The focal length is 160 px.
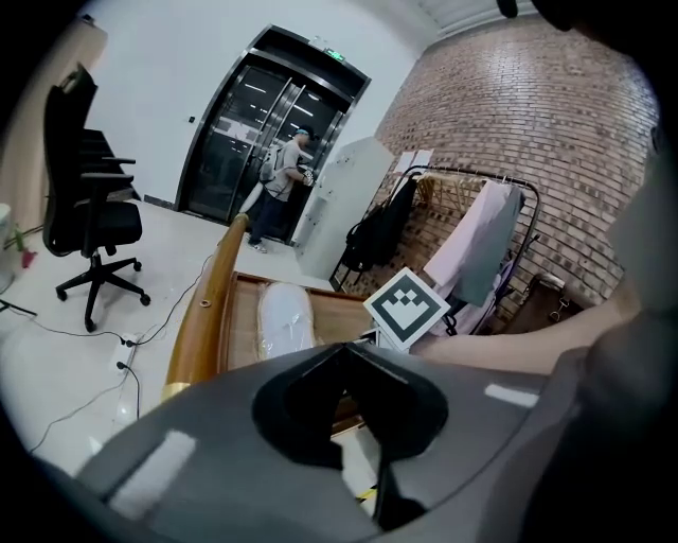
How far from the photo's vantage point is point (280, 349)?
22.0cm

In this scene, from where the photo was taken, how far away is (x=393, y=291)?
6.37 inches

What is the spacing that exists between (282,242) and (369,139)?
209.0cm

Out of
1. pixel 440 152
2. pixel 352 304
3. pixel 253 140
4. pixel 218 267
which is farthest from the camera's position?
pixel 253 140

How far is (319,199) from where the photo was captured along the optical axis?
226.3cm

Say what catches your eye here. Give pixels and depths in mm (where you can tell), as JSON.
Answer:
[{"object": "clothes rack", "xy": [538, 202]}, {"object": "person", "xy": [283, 187], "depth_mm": 1753}]

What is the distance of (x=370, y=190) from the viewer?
183.1 cm

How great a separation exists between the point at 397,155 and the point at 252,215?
231.8cm

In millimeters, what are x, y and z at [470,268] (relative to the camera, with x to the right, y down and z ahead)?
(473, -3, 484)

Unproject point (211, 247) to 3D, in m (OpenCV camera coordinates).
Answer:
(-1.528, -0.262, 1.614)

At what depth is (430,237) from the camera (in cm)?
117.3

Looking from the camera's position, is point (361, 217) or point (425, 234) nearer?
point (425, 234)

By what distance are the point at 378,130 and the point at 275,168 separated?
1.956 meters

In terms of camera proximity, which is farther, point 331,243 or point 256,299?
point 331,243

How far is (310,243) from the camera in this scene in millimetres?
2091

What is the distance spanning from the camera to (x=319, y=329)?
0.339 m

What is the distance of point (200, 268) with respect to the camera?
1.266 metres

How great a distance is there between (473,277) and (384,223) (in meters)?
0.715
